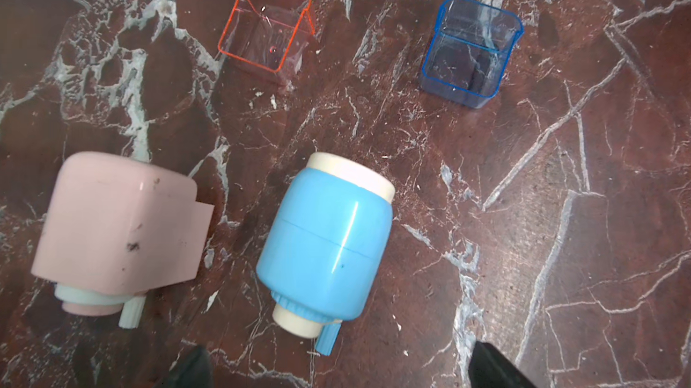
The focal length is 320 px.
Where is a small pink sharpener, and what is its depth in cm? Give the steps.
Location: (124, 231)
Opposite edges: (101, 315), (144, 163)
Span in pixels = sqrt((144 - 101)**2 + (315 - 163)**2) = 158 px
Actual span ~ 7.8 cm
Depth = focal length * actual span / span in pixels = 320 * 7.8 / 158 = 15.8 cm
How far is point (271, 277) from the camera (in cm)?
14.1
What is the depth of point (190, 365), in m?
0.082
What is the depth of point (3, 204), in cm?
25.2
